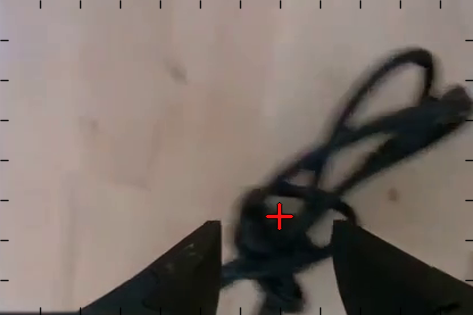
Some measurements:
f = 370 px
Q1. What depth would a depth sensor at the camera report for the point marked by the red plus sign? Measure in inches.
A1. approx. 5.4 inches

